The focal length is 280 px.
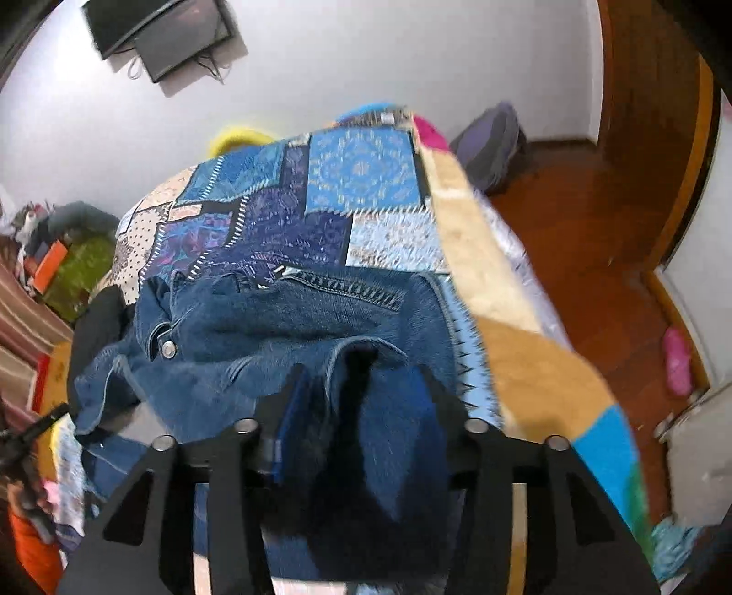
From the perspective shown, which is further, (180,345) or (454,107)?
(454,107)

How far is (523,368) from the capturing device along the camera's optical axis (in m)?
0.191

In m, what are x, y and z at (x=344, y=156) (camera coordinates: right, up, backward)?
(-0.024, 0.269, -0.472)

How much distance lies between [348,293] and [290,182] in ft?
1.197

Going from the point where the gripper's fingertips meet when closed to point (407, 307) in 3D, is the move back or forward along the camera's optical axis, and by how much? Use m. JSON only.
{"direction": "forward", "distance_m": 0.053}

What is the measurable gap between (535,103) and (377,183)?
143.2cm

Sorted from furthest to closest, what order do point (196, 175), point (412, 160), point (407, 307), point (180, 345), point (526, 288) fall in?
1. point (196, 175)
2. point (412, 160)
3. point (526, 288)
4. point (180, 345)
5. point (407, 307)

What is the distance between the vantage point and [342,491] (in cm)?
10.3

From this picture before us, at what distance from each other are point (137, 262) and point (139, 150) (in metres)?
1.023

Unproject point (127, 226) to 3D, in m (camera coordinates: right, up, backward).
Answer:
(-0.531, 0.175, -0.473)

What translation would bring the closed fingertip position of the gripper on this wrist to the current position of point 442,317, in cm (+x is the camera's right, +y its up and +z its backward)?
(5.0, 2.8, -3.6)

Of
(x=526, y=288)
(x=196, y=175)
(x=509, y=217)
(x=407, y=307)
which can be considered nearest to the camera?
(x=407, y=307)

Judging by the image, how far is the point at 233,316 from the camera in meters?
0.194

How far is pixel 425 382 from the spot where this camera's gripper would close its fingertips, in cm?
3.9

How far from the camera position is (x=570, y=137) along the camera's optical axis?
1189 mm

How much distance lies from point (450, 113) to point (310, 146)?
1.048 m

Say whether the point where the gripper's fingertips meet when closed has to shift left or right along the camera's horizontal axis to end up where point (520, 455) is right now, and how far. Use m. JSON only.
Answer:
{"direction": "right", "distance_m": 0.046}

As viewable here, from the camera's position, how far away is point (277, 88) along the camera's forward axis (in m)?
0.912

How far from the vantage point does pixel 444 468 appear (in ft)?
0.212

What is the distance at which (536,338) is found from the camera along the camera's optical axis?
218mm

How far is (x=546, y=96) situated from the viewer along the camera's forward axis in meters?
0.984

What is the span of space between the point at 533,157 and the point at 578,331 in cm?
101.4

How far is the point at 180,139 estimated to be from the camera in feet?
3.165

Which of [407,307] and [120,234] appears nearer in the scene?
[407,307]

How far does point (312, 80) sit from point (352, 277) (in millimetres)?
1183

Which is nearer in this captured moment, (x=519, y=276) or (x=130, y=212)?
(x=519, y=276)

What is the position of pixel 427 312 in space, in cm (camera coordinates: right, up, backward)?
(4.3, -0.6, -17.1)
